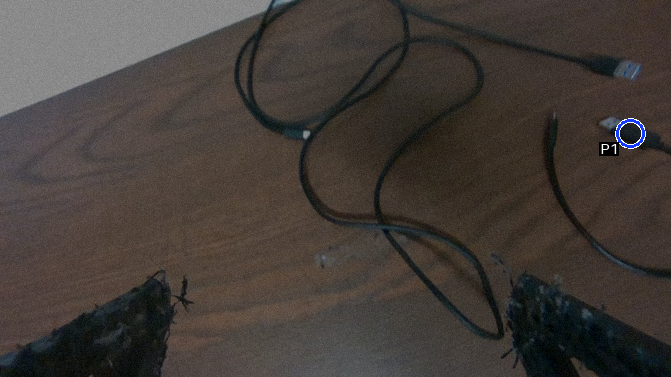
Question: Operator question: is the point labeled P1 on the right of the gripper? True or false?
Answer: True.

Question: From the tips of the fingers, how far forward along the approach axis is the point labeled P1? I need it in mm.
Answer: Around 188 millimeters.

